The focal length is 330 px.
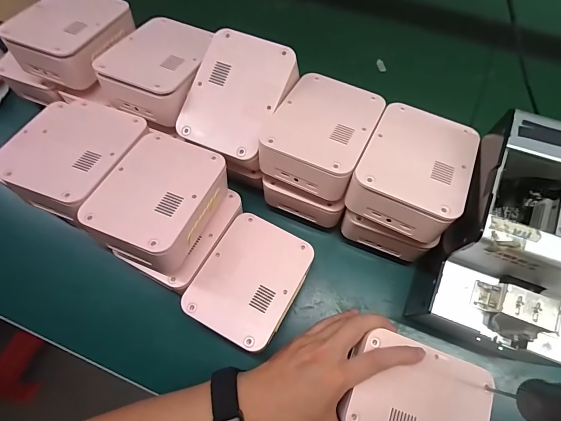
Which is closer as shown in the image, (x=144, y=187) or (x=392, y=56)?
(x=144, y=187)

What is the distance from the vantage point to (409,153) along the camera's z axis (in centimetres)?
31.9

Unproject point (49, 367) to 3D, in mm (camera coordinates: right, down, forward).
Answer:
(-692, 469, 969)

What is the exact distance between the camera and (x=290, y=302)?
1.111ft

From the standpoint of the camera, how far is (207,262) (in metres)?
0.351

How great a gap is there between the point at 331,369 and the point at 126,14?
0.473m

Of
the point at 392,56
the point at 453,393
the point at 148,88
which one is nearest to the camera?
the point at 453,393

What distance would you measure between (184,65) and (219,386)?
0.331m

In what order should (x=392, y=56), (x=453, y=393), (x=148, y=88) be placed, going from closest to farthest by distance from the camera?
(x=453, y=393), (x=148, y=88), (x=392, y=56)

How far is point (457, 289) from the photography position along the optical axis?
30.1cm

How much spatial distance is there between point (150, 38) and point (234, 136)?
160 mm

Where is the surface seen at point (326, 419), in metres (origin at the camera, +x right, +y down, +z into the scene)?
(0.041, 0.187, 0.284)

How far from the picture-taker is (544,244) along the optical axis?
0.800 feet

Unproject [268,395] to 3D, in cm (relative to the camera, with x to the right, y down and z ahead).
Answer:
(-1.1, 16.7, 28.9)

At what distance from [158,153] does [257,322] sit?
20.2 centimetres

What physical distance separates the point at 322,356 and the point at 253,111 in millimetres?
251

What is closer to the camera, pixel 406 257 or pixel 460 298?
pixel 460 298

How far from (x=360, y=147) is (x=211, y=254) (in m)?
0.187

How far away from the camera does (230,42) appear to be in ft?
1.209

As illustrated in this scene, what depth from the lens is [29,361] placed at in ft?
2.998

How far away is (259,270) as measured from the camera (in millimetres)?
347

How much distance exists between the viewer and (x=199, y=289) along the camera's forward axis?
1.107 ft

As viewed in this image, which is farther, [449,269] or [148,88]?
[148,88]
